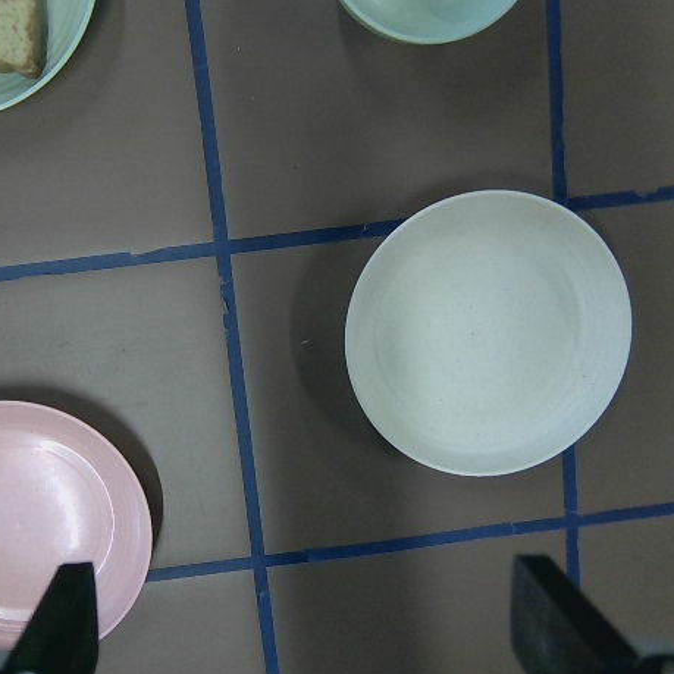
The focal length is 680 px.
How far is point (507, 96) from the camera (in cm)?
47.3
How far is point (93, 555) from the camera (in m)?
0.514
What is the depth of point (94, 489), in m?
0.505
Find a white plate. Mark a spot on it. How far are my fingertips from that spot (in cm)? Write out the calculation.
Where the fingertips would meet: pixel (299, 574), depth ~ 16.0 cm
White plate: pixel (488, 316), depth ~ 49.1 cm
Forward = object depth - fingertip depth = 49.1 - 16.0 = 33.1 cm
Right of the fingertips ~ 16.2 cm
Down from the fingertips ~ -6.7 cm
Distance = sqrt(forward**2 + right**2 + down**2) = sqrt(33.1**2 + 16.2**2 + (-6.7)**2) = 37.5 cm
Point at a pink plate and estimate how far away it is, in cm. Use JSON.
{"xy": [5, 489], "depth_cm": 50.4}
